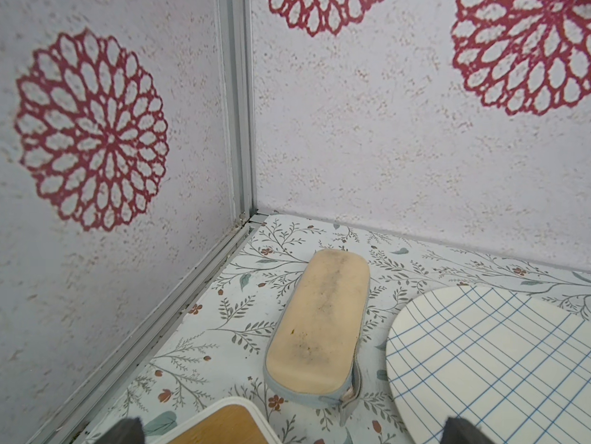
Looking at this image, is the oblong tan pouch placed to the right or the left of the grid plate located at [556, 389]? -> left
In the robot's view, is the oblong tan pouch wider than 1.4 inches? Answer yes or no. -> yes
